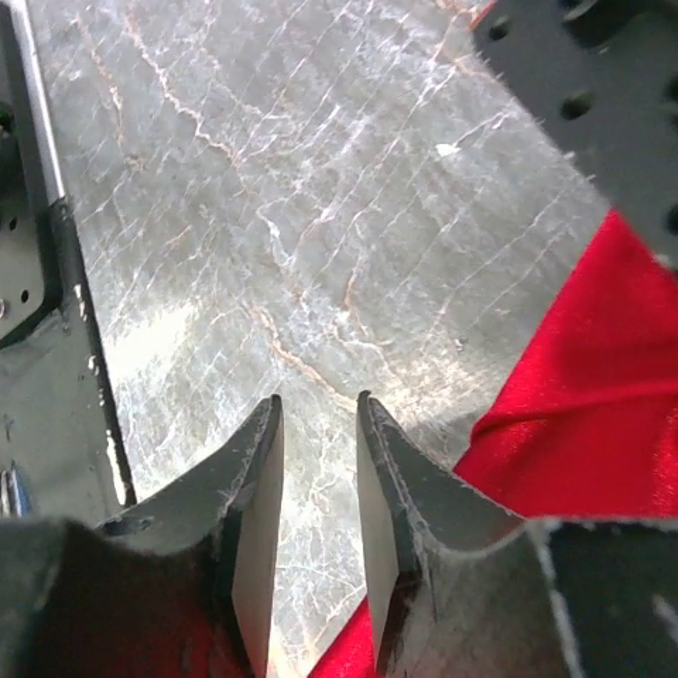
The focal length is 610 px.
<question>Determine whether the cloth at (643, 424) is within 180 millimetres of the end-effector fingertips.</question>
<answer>yes</answer>
